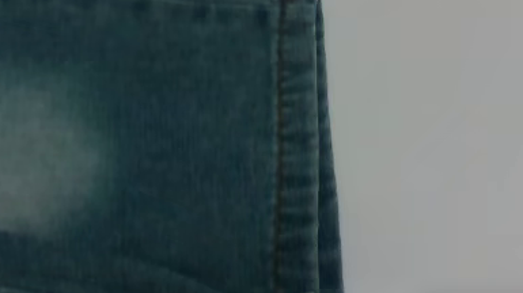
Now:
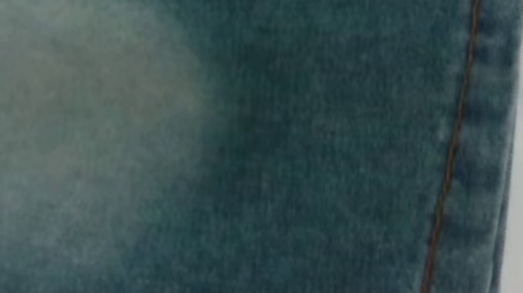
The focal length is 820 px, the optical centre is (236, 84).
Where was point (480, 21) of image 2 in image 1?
out of view
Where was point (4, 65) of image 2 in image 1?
out of view
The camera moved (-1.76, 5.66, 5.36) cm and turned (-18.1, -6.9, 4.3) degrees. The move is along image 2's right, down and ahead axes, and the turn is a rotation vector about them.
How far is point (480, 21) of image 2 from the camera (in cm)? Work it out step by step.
Same point in image 1: out of view, so can't triangulate
Depth ≈ 21.3 cm
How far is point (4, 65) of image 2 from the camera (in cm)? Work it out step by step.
Same point in image 1: out of view, so can't triangulate
Depth ≈ 22.8 cm
